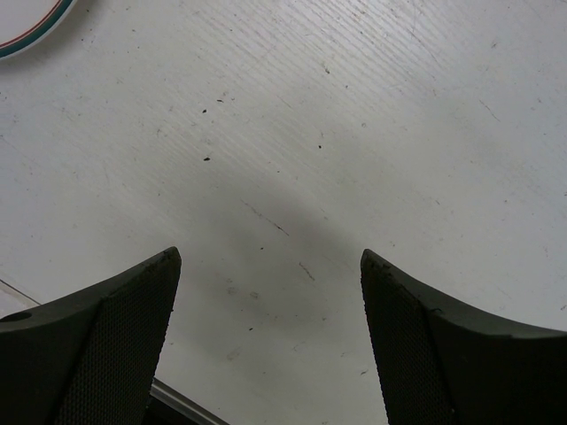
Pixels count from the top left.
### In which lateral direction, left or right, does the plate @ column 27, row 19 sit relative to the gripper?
left

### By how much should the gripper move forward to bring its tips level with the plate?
11.4 cm

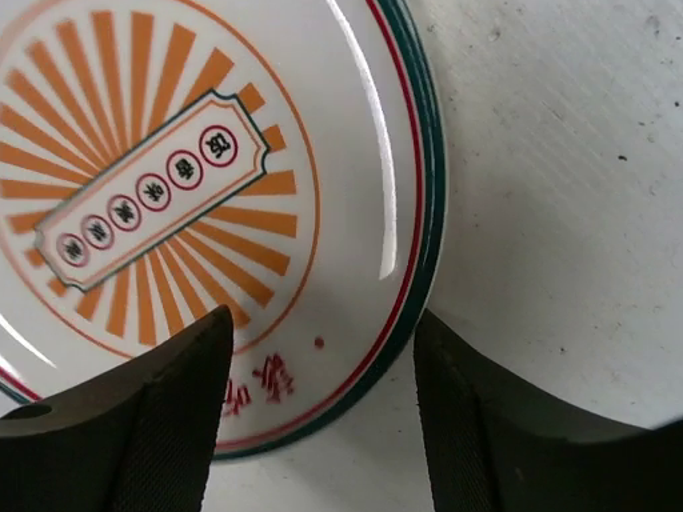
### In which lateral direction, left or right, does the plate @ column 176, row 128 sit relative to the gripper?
left

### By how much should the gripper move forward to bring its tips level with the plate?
3.5 cm

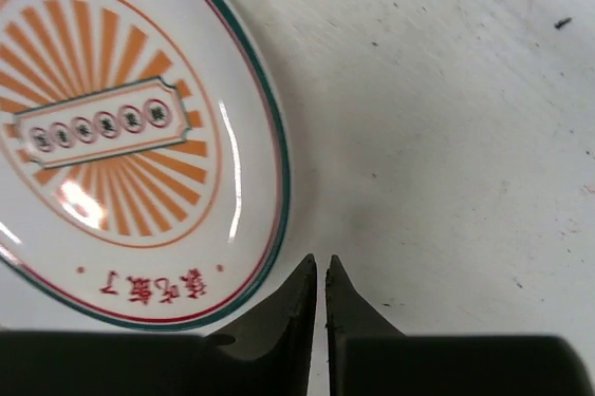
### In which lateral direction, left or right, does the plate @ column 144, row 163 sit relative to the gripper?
left

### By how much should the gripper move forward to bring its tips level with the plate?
5.2 cm

